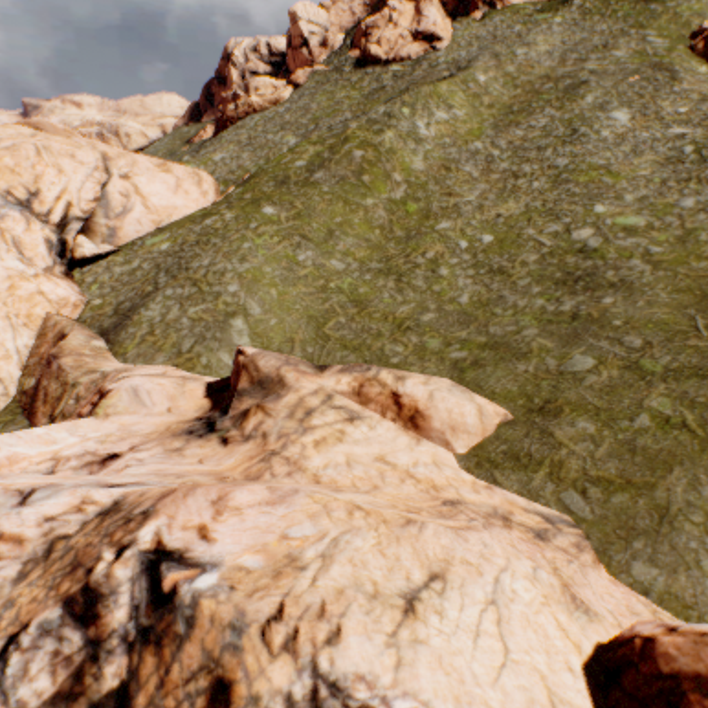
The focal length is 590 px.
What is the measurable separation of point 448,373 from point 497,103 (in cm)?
3722

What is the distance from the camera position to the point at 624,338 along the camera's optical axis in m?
24.0

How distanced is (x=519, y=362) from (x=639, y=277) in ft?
27.7

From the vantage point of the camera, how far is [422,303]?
104 feet

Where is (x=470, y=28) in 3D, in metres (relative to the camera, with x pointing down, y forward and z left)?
(-40.02, 71.49, -14.39)

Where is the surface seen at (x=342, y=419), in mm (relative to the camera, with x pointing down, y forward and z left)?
(2323, 21008, 400)

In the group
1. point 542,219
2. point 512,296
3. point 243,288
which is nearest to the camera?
point 512,296

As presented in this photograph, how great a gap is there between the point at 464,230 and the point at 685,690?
1250 inches

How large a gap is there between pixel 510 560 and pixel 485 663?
2.49 metres

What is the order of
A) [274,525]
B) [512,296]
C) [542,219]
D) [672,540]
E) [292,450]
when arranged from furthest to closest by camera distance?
1. [542,219]
2. [512,296]
3. [292,450]
4. [672,540]
5. [274,525]

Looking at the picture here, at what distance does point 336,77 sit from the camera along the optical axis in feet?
249

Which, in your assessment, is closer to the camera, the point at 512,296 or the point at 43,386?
the point at 43,386

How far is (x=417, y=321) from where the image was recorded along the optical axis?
30140 mm

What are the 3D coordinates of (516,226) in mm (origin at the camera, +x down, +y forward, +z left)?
(-8028, 36542, -10252)

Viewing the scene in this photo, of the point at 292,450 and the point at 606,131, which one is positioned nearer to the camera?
the point at 292,450

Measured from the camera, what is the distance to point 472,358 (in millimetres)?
26220

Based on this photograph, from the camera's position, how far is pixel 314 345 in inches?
1161

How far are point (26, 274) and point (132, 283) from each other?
5529 millimetres

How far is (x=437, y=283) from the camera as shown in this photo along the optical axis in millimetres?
33171

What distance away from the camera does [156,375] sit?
26.2m

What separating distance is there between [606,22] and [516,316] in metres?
53.2

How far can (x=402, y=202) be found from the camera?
134 ft

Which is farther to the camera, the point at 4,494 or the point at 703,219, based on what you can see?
the point at 703,219
